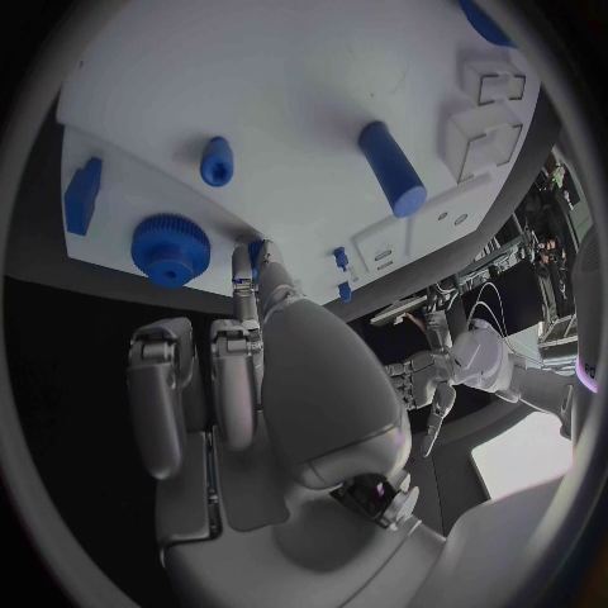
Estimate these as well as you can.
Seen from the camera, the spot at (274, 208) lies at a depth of 4.6 in.
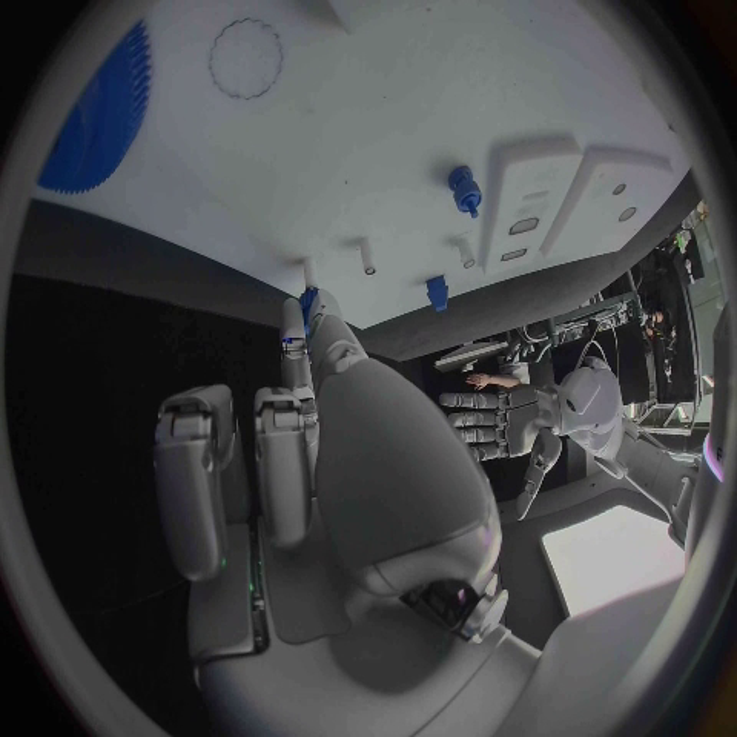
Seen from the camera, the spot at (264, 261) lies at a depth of 4.8 in.
